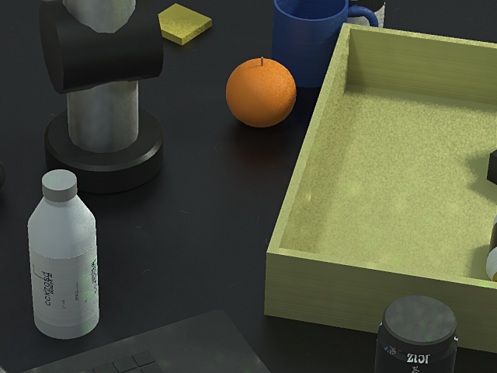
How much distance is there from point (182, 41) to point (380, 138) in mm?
279

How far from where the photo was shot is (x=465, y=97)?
1.887 m

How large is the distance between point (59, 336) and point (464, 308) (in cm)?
36.7

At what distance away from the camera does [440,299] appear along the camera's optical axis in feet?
5.092

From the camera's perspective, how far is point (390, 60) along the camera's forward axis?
1.879 meters

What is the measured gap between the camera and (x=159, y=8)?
2032 millimetres

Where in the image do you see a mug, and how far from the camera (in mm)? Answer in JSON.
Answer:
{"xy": [310, 36], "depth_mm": 1867}

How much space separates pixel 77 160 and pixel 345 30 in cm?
33.5

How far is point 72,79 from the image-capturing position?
166.6 cm

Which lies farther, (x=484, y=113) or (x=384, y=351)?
(x=484, y=113)

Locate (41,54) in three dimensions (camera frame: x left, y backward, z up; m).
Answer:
(0.232, -1.947, 0.148)

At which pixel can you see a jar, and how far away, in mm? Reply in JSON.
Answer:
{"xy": [416, 337], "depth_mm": 1426}

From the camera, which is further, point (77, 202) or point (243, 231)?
point (243, 231)

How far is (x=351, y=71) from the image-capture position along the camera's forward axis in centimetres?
189.9

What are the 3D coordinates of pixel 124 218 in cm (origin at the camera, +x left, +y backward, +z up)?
(12.3, -171.7, -3.2)

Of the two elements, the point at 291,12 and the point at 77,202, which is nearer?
the point at 77,202

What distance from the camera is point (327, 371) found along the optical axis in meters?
1.551

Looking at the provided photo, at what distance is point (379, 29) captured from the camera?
1866 mm

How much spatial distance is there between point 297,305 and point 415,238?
0.555ft
